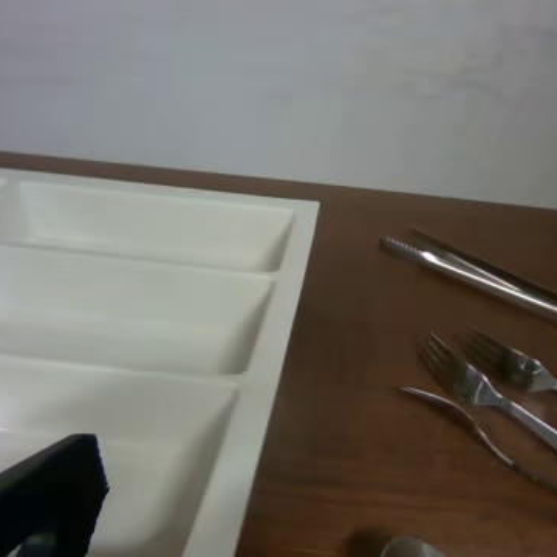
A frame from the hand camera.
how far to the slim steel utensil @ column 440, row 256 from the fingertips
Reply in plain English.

Distance is 0.393m.

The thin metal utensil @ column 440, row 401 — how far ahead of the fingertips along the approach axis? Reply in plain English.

Roughly 0.189m ahead of the tips.

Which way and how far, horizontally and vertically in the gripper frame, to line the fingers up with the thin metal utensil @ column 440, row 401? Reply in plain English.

Move 0.065m right and 0.136m down.

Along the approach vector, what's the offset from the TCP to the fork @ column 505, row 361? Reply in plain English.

Roughly 0.224m.

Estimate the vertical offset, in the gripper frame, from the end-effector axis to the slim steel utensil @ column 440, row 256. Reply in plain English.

The gripper should go 0.107m down.

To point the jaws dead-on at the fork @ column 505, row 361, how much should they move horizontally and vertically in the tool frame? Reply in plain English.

Shift 0.116m right and 0.129m down.

